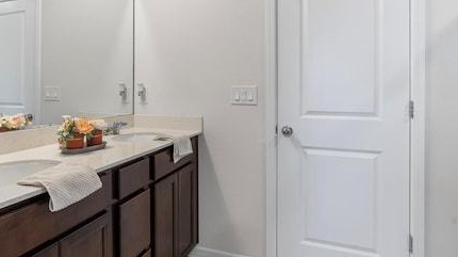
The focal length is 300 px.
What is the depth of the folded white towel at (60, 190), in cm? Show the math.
Edge pixels: (18, 182), (101, 186)
Actual size ≈ 29.0 cm
Size in pixels = sqrt((101 - 18)^2 + (186 - 182)^2) = 83 px
Depth = focal length * actual size / size in pixels = 300 * 29.0 / 83 = 104.8 cm
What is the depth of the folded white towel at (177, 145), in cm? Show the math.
Edge pixels: (154, 140), (190, 139)
Actual size ≈ 21.6 cm
Size in pixels = sqrt((190 - 154)^2 + (140 - 139)^2) = 36 px
Depth = focal length * actual size / size in pixels = 300 * 21.6 / 36 = 180.0 cm
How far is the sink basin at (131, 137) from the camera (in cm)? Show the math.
Edge pixels: (111, 138), (157, 136)
Actual size ≈ 32.1 cm
Size in pixels = sqrt((157 - 111)^2 + (138 - 136)^2) = 46 px
Depth = focal length * actual size / size in pixels = 300 * 32.1 / 46 = 209.3 cm
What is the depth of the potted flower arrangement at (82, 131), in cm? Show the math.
Edge pixels: (57, 132), (104, 132)
Actual size ≈ 23.2 cm
Size in pixels = 104 - 57 = 47 px
Depth = focal length * actual size / size in pixels = 300 * 23.2 / 47 = 148.1 cm
